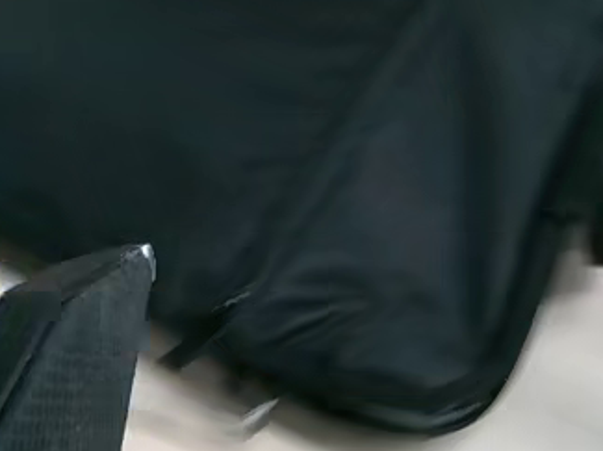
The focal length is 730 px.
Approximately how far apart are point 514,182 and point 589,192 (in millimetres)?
33

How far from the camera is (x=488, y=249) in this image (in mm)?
270

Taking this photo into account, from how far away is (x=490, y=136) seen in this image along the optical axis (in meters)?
0.30

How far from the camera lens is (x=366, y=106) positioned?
29.8cm

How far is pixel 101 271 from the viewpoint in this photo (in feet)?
0.29

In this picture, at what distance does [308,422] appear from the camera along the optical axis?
25.6cm

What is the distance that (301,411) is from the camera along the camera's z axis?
10.17 inches

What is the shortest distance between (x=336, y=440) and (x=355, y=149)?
0.356 ft

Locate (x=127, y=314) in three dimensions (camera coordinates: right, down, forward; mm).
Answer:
(-22, 11, 93)

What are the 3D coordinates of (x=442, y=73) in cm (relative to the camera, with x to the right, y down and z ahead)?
(6.2, -6.7, 31.7)

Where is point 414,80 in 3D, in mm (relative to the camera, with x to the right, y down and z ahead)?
(48, -63, 311)

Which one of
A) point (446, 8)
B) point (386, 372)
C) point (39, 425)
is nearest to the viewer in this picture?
point (39, 425)

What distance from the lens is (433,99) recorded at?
1.009 ft

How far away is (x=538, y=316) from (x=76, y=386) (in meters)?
0.24

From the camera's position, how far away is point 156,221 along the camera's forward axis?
266mm

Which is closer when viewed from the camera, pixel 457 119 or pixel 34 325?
pixel 34 325

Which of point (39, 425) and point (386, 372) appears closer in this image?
point (39, 425)

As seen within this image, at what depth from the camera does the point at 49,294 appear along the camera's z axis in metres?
0.08

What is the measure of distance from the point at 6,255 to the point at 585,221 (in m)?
0.23

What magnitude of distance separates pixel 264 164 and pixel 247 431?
9.7 cm

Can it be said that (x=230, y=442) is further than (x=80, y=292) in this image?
Yes

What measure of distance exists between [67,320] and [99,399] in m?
0.01

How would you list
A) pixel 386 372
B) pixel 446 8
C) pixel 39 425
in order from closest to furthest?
1. pixel 39 425
2. pixel 386 372
3. pixel 446 8
